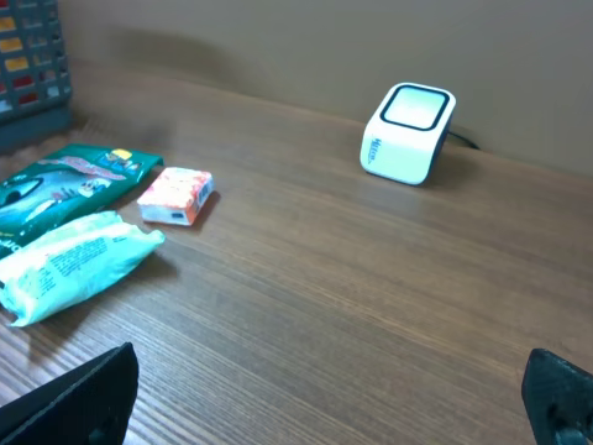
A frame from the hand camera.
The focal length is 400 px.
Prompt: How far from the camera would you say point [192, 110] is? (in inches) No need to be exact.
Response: 27 inches.

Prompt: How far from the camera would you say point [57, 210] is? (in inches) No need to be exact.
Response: 16 inches.

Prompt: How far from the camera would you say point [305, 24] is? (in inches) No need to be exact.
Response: 25 inches.

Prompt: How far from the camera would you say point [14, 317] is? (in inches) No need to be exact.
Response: 13 inches.

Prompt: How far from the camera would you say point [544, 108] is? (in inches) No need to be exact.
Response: 20 inches.

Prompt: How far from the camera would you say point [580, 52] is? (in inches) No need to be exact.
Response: 18 inches.

